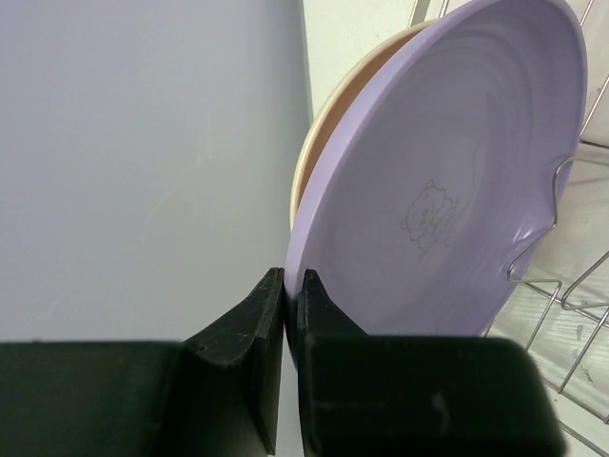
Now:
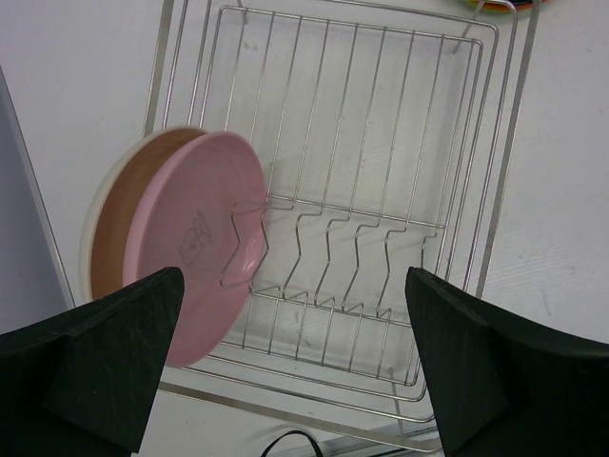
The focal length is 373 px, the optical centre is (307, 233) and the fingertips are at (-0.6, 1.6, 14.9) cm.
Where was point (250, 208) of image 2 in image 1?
[541, 158]
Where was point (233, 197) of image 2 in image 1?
[509, 143]
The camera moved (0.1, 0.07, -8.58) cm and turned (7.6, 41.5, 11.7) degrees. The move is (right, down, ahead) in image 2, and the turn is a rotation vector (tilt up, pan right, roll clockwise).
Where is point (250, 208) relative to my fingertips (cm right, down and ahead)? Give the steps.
Match in image 1: (541, 158)
Lens distortion: small, but there's too little parallax to triangulate reliably
Depth by eye ≈ 39.4 cm
Right of the camera = (x - centre x) × depth / focal length = (250 - 307) × 39.4 / 373 = -6.0 cm
Down from the camera = (y - centre y) × depth / focal length = (208 - 233) × 39.4 / 373 = -2.6 cm
Offset = (right, down, depth) - fingertips = (-6.0, -2.6, 39.4) - (-0.6, 1.6, 14.9) = (-5.4, -4.2, 24.5) cm
Is that point where the fingertips would close? no
